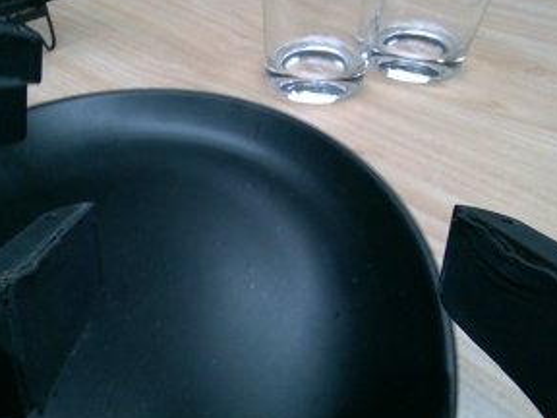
Input: Camera-wise, the round matte black plate at [233, 269] or point [202, 53], which is closer?
Output: The round matte black plate at [233, 269] is closest.
Input: What's the distance from my viewpoint to point [368, 41]?
Output: Around 24.6 centimetres.
Input: how about point [443, 415], is it farther than 7 centimetres from the camera
Output: yes
Input: I'd like to know which is nearer the camera: point [507, 95] or point [35, 399].
Output: The nearer one is point [35, 399].
Input: how far past point [66, 337] is point [161, 211], depth-wise
Output: That's about 8.8 centimetres.
Input: Using depth, how far is point [368, 41] from the round matte black plate at [233, 269]?
Output: Around 16.7 centimetres, point to point.
